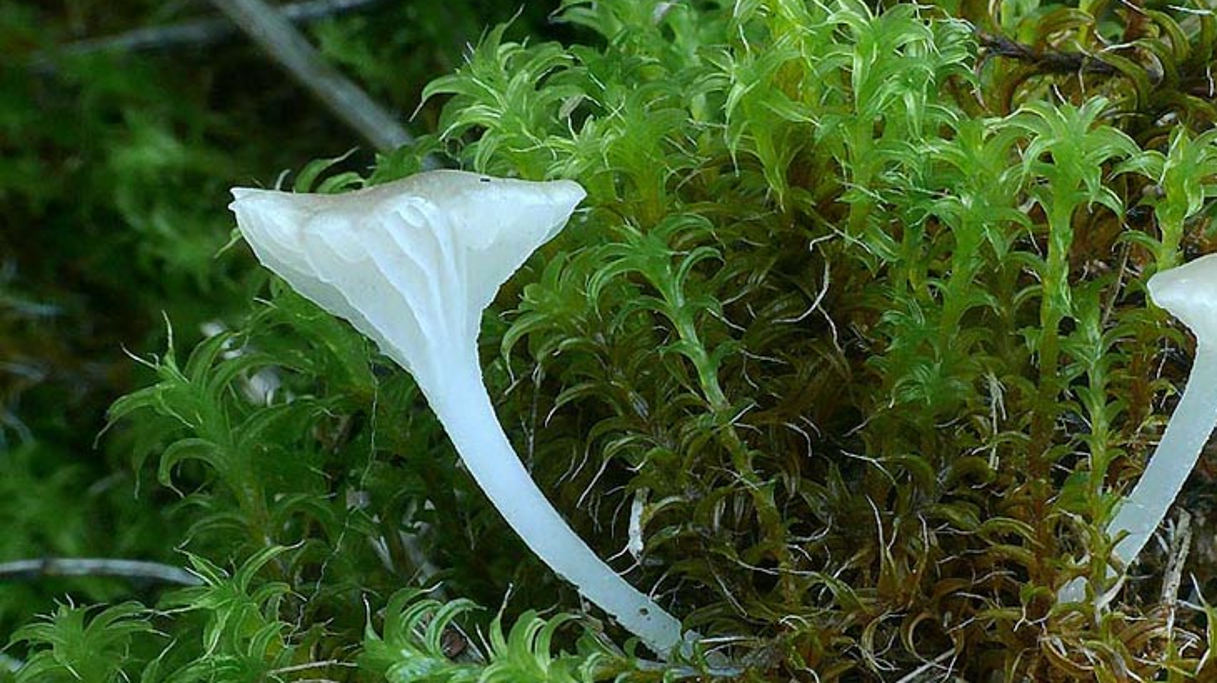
What's the real length of the slender stem near (539, 512), longest dimension in inches?
0.6
Whats the length of the small white mushroom near (434, 325)
[inches]
0.9
